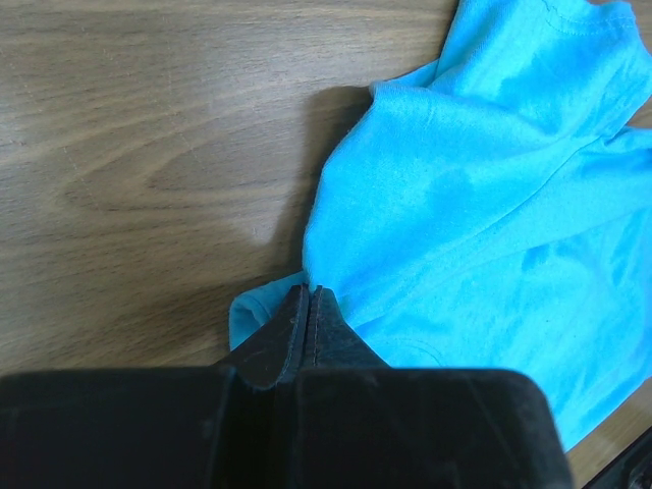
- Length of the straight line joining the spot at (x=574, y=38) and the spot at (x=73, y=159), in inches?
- 8.8 in.
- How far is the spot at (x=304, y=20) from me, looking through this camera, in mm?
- 134 mm.
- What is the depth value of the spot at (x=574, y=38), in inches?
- 7.6 in.
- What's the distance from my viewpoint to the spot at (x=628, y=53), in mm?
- 198 mm.
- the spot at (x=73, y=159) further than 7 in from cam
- No.
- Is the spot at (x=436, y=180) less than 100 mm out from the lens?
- No.
